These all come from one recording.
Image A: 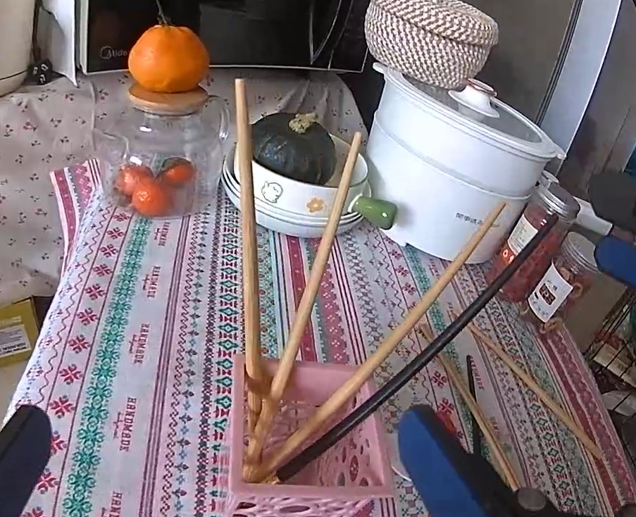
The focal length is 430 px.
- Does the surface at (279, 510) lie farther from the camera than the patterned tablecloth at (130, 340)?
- No.
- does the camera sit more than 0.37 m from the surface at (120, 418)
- No.
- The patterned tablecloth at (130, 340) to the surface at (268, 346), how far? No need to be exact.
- 0.11 m.
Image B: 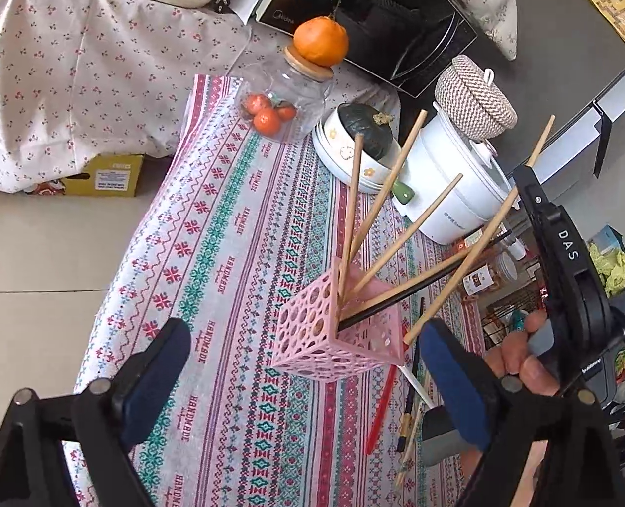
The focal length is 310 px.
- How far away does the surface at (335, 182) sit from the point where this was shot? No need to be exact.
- 0.47 m.
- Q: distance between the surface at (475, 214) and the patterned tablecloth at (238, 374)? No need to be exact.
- 0.45 m.
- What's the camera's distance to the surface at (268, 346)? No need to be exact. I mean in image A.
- 0.34 m.
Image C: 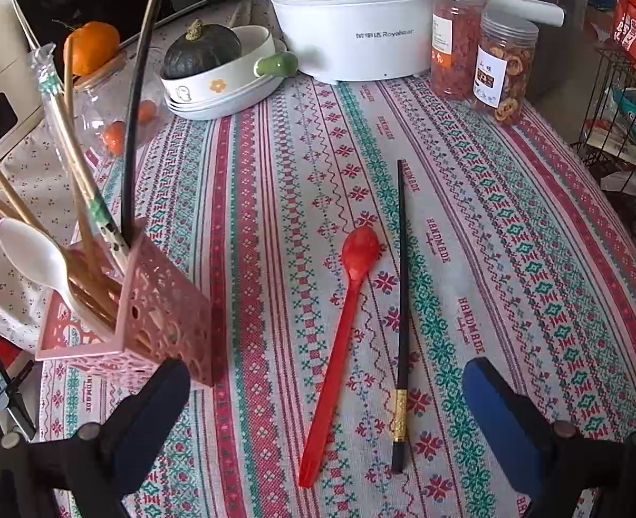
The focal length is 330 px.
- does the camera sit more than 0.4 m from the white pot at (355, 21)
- No.
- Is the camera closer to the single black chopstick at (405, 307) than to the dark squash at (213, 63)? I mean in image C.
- Yes.
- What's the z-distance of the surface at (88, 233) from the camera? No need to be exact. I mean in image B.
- 0.49 m.
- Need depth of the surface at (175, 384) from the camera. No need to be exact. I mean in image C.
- 0.09 m.
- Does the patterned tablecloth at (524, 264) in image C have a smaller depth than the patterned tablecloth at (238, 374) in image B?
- Yes.
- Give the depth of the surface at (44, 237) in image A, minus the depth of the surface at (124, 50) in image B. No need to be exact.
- 0.19 m.
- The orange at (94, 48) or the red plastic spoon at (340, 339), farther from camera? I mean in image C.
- The orange.
